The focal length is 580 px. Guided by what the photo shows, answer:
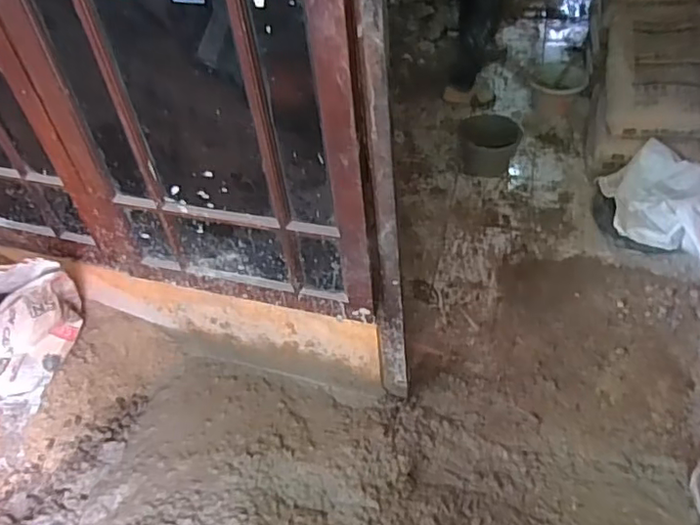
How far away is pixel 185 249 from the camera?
4.678 ft

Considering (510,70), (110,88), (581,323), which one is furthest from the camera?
(510,70)

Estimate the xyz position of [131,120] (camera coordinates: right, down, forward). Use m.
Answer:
(-0.450, -0.293, 1.184)

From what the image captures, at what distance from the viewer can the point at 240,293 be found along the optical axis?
148.0 cm

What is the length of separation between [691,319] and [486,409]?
27.41 inches

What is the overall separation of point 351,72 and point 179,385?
1.169 metres

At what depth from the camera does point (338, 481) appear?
1.503 meters

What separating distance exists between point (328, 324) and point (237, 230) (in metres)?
0.354

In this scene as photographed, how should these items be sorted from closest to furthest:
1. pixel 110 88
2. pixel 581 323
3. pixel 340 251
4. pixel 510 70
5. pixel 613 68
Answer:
pixel 110 88
pixel 340 251
pixel 581 323
pixel 613 68
pixel 510 70

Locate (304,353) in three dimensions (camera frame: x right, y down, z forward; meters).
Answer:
(-0.126, 0.251, 1.636)

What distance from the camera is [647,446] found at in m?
1.502

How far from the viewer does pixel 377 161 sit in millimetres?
1078

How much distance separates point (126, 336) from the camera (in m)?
1.796

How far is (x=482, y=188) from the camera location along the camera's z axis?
2223 millimetres

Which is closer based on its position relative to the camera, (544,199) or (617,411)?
(617,411)

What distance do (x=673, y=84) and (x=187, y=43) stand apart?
5.880 ft

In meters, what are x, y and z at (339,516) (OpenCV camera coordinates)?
(-0.025, 0.619, 1.457)

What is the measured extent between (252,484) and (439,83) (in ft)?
6.607

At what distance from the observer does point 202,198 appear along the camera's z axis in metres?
1.291

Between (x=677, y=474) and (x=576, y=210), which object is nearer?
(x=677, y=474)

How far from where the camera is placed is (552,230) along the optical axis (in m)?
2.065

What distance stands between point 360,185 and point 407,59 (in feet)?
6.282

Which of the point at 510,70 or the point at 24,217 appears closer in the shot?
the point at 24,217
